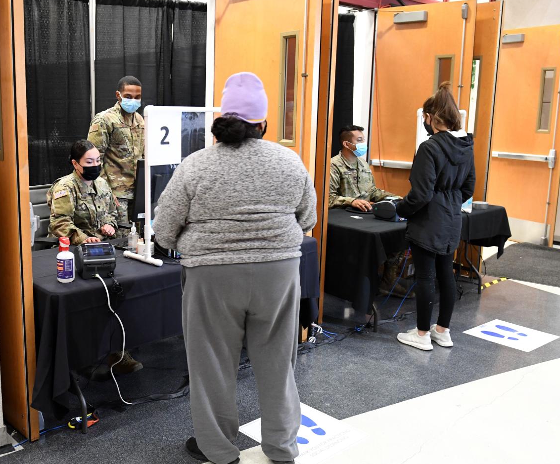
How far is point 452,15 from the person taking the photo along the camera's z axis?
4364mm

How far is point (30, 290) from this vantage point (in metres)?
2.26

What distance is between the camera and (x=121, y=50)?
4.77 m

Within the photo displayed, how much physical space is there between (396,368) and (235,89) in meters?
1.84

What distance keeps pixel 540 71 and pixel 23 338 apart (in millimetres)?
5340

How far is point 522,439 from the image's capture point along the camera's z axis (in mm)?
2495

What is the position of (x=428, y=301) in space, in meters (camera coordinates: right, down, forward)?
(0.79, 0.37, 3.38)

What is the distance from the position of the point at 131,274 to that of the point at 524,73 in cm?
494

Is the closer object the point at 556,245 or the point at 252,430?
the point at 252,430

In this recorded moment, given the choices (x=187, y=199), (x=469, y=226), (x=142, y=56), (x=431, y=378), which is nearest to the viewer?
(x=187, y=199)

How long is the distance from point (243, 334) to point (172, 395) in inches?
32.6

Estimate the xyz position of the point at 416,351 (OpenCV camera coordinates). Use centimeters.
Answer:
(74, 65, 342)

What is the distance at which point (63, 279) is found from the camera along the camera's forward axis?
2350mm

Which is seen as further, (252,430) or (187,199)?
(252,430)

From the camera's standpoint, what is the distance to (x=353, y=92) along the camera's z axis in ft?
17.8

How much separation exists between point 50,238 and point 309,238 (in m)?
1.27

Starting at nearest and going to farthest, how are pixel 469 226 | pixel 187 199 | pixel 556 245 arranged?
1. pixel 187 199
2. pixel 469 226
3. pixel 556 245

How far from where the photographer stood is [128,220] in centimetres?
402

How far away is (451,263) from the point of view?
3425 millimetres

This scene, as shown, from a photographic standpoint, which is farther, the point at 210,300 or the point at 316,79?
the point at 316,79

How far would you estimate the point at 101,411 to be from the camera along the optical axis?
2.59 m

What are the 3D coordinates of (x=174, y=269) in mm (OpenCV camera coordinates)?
(-435, 153, 2586)

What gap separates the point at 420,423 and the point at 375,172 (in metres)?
2.72
